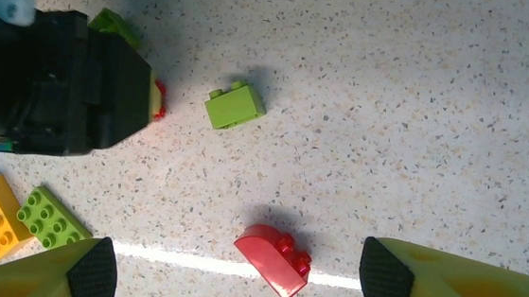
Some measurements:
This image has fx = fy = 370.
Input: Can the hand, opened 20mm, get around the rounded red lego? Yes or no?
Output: No.
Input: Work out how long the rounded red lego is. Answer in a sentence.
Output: It measures roughly 50mm.
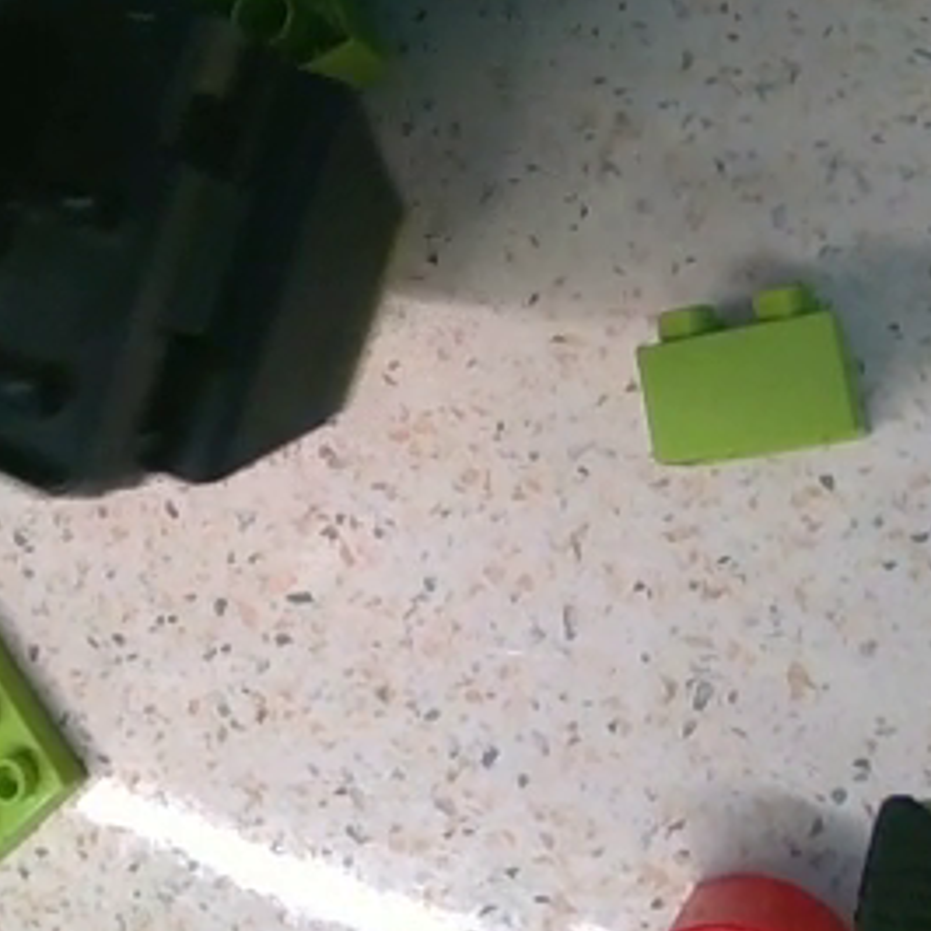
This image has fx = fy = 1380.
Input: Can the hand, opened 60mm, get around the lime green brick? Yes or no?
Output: Yes.
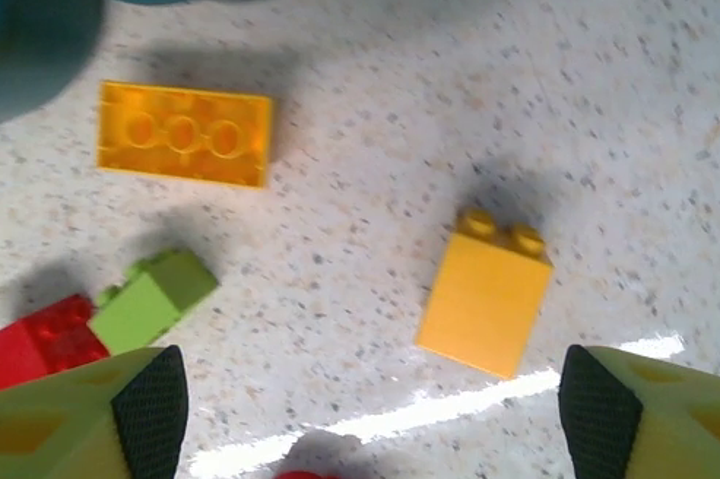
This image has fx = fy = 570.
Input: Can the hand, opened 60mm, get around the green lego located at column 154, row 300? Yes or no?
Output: Yes.
